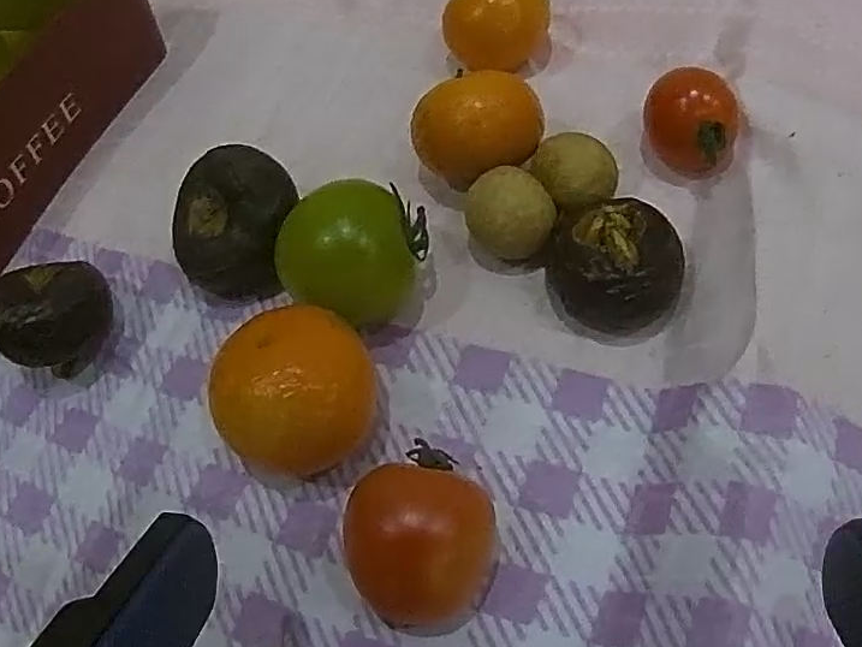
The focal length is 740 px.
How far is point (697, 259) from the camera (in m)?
0.206
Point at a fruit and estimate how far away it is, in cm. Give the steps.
Pixel: (348, 253)
Opposite edges: (286, 216), (418, 278)
Size in pixels = sqrt((418 - 286)**2 + (278 - 216)**2) = 146 px
Real size ~ 3.7 cm
Distance from the camera = focal length * real size / size in pixels = 740 * 3.7 / 146 = 18.8 cm
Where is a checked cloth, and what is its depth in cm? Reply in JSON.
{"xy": [756, 457], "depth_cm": 15.8}
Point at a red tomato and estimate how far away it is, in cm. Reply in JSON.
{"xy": [420, 544], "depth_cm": 14.1}
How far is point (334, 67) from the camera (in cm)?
25.9
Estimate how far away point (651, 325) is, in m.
0.195
